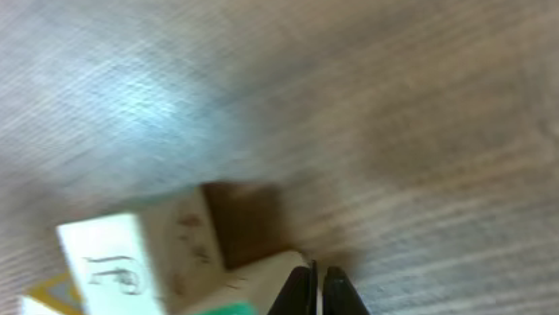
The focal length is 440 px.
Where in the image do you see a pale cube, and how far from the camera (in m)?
(263, 280), 0.119 m

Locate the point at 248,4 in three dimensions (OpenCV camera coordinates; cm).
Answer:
(-0.9, -4.4, 12.3)

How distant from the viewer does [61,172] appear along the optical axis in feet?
0.560

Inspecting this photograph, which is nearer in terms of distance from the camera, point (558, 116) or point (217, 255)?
point (558, 116)

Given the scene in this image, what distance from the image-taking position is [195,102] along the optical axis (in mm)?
138

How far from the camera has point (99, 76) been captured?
15.3 centimetres

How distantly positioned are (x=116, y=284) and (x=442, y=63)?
103mm

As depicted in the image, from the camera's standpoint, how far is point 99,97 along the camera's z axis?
15.5cm

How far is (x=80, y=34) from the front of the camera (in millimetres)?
153

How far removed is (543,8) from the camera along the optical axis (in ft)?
0.299

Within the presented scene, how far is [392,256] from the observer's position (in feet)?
0.392

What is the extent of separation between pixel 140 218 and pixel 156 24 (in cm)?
6.1

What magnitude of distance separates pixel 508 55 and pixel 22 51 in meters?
0.165

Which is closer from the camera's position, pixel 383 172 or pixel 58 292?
pixel 383 172

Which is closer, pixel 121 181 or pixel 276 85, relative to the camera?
pixel 276 85

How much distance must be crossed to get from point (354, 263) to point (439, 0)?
0.243 ft

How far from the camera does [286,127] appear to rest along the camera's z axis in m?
0.126

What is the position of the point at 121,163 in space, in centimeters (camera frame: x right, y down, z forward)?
(-5.4, 0.2, 15.6)

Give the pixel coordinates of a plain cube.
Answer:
[138, 263]
